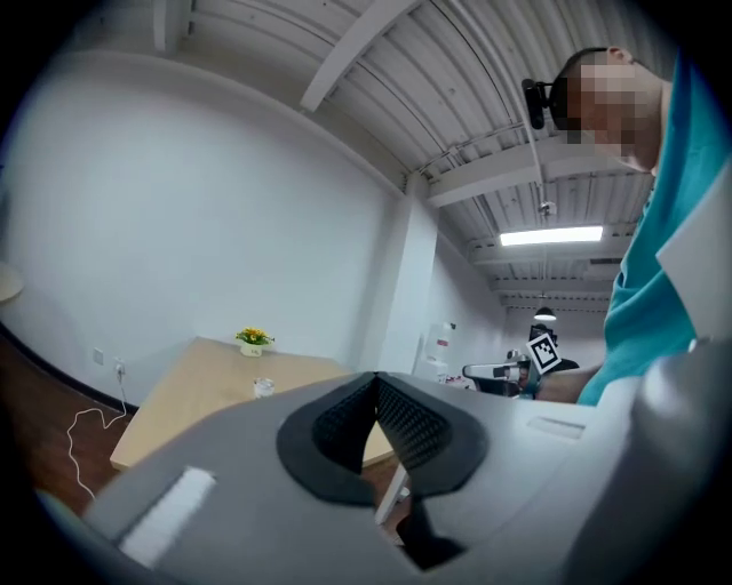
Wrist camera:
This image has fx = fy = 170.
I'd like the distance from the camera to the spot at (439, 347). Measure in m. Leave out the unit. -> 1.615
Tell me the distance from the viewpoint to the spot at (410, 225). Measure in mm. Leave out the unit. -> 1488
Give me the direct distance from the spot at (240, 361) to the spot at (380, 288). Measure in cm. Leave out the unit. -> 114.9
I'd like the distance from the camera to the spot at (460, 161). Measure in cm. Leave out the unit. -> 137.7
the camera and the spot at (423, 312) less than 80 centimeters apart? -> nope
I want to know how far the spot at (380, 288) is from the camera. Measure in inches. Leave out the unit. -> 59.2
